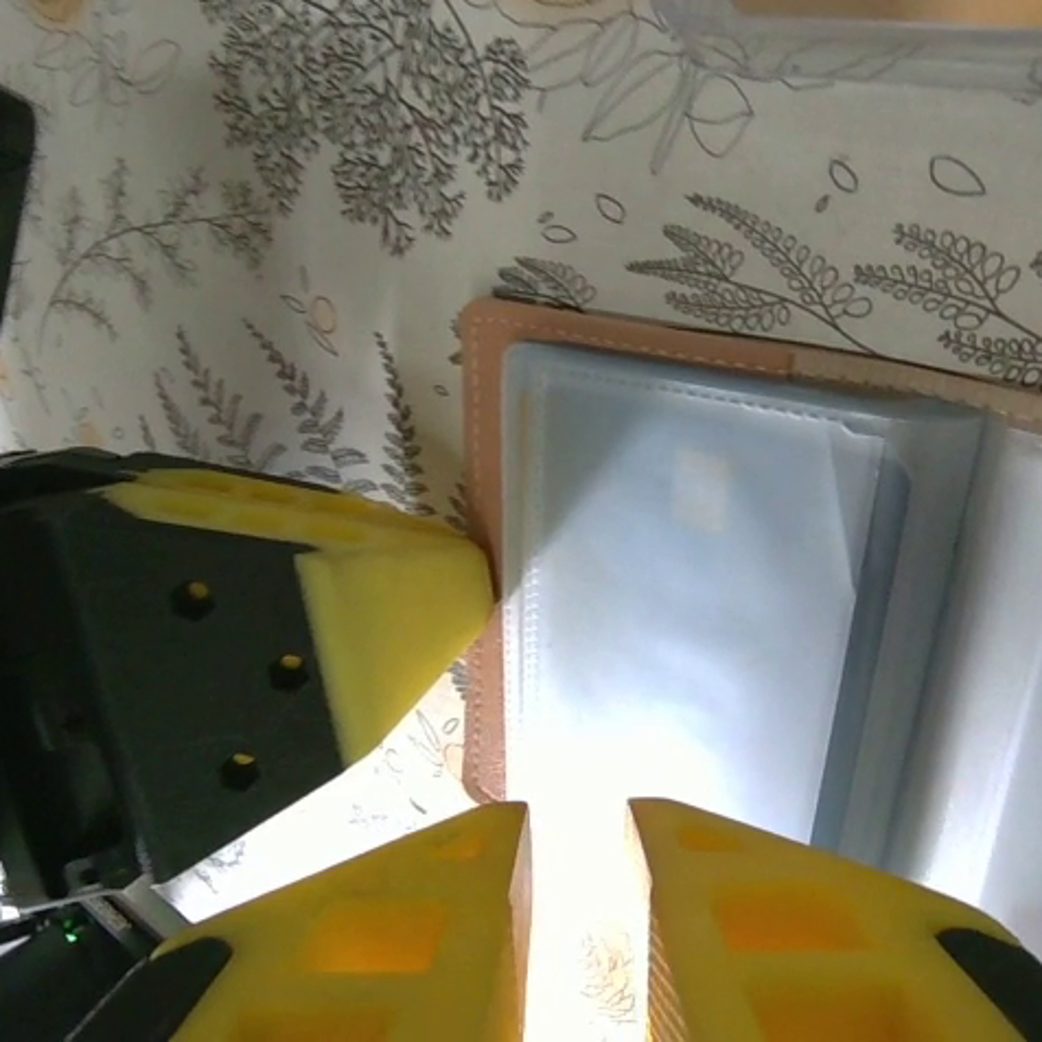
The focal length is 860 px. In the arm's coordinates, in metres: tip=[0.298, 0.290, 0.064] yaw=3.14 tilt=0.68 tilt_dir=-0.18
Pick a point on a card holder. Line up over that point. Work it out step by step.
Card holder: pixel (716, 605)
Going straight down, the gripper lands at: (733, 704)
Error right in the image ≈ -0.003 m
Error up in the image ≈ 0.015 m
Image right, in the arm's axes = (cos(yaw), sin(yaw)) = (cos(3.14), sin(3.14)) = (-1.000, 0.002)
Image up, in the arm's axes = (-sin(yaw), cos(yaw)) = (-0.002, -1.000)
Move = error right × image right + error up × image up = -0.003 × (-1.000, 0.002) + 0.015 × (-0.002, -1.000) = (0.003, -0.015) m
New position = tip + move = (0.298, 0.290) + (0.003, -0.015) = (0.301, 0.275) m
Distance to move = √(0.003² + (-0.015)²) = 0.015 m
Already lined up (within 0.02 m)? 0.015 < 0.02, so yes
